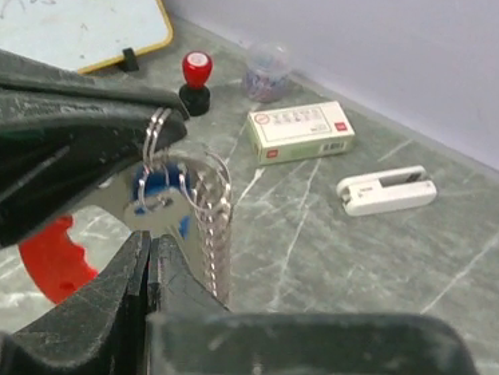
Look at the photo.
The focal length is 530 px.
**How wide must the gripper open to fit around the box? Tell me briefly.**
I'd estimate 6.3 centimeters.

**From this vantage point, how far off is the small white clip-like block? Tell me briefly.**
Looks like 56.6 centimeters.

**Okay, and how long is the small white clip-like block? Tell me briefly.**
Probably 10.3 centimeters.

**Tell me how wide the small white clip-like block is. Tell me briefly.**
Approximately 4.4 centimeters.

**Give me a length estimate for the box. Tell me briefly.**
Estimated 11.6 centimeters.

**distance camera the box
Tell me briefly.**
Roughly 59.7 centimeters.

